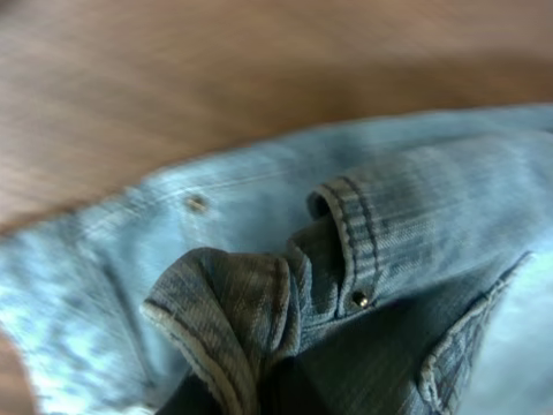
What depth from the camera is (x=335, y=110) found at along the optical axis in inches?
7.17

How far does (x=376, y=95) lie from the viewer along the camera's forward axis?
0.610ft

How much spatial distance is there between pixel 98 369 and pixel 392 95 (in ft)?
0.667

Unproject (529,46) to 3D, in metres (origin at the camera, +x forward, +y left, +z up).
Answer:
(0.204, -0.133, 0.085)

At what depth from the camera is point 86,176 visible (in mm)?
156

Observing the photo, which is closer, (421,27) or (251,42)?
(251,42)

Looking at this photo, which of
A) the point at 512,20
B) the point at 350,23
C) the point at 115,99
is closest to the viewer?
the point at 115,99

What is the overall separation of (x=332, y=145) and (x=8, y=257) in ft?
0.517

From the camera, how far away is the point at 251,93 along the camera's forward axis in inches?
6.55

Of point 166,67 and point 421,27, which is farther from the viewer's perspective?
point 421,27

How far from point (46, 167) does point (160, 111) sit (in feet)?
0.174

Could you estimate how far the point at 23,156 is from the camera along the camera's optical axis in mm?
145

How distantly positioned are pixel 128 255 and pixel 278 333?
0.114m

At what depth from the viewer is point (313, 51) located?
0.552 ft

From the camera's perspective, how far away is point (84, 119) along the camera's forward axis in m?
0.148

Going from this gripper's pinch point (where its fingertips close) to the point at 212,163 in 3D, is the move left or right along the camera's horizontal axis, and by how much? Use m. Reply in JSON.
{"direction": "left", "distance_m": 0.023}

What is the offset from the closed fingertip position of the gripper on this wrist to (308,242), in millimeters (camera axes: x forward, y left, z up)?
(61, -20, 19)

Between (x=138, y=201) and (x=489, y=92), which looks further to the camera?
(x=489, y=92)

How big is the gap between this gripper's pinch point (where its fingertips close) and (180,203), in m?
0.095

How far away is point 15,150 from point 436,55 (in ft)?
0.643

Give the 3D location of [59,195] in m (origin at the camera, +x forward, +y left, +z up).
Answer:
(0.155, 0.094, 0.005)

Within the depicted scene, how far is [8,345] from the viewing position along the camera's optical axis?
17.2 cm

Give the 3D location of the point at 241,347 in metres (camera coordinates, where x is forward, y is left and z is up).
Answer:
(0.078, 0.007, -0.029)

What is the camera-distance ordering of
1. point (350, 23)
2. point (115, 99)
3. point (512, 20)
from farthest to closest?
point (512, 20) > point (350, 23) > point (115, 99)

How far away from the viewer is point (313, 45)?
6.59 inches

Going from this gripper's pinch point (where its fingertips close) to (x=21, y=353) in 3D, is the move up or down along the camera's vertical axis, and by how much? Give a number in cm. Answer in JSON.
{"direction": "down", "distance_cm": 3.8}

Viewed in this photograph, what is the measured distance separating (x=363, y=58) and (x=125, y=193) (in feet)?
0.414
